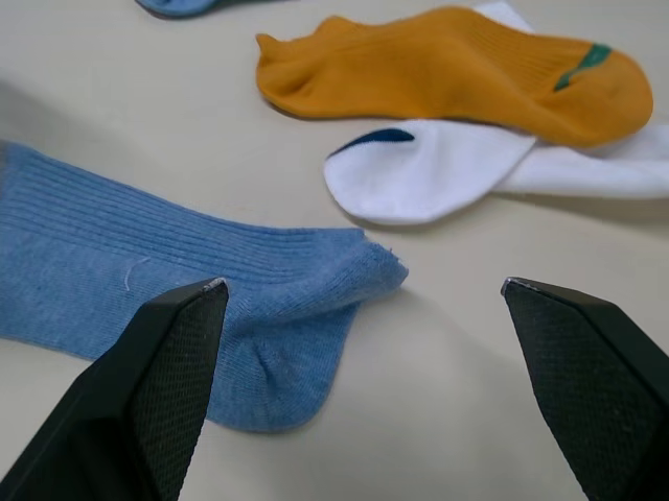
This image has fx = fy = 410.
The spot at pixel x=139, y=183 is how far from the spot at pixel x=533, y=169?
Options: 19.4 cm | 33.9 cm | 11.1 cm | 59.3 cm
19.4 cm
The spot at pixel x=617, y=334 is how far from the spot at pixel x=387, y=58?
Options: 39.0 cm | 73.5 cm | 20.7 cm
20.7 cm
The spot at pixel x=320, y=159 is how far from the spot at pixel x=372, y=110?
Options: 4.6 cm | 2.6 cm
4.6 cm
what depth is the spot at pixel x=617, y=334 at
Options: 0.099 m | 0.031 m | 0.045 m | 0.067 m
0.067 m
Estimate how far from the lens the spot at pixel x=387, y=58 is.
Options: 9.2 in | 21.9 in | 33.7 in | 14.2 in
9.2 in
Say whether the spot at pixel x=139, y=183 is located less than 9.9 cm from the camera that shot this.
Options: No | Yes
No
